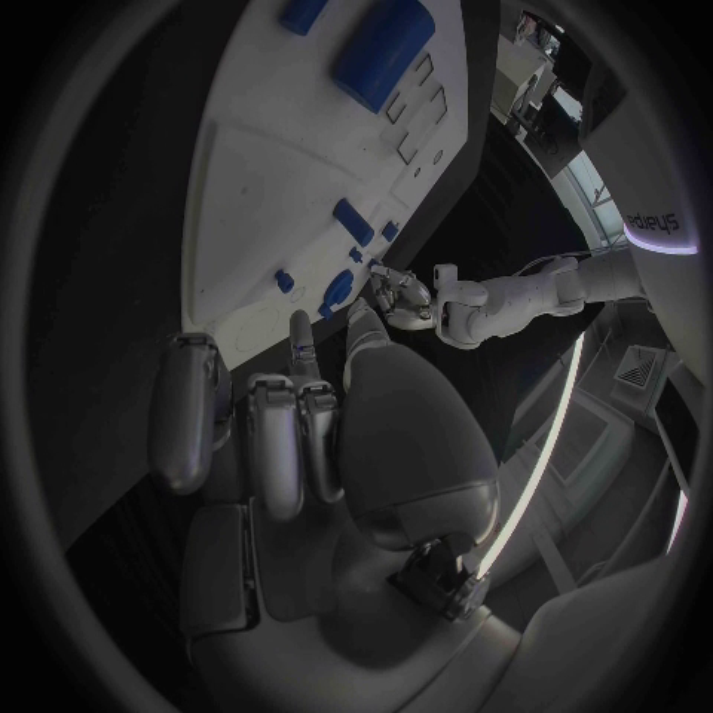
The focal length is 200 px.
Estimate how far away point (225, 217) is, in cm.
8.5
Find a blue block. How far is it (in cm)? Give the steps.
Location: (345, 211)
Edge pixels: (337, 204), (370, 241)
Span in pixels = sqrt((370 - 337)^2 + (241 - 204)^2) = 50 px
Physical span: about 3.9 cm
Distance = focal length * physical span / span in pixels = 200 * 3.9 / 50 = 15.6 cm
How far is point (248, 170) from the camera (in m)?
0.077
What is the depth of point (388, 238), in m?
0.296
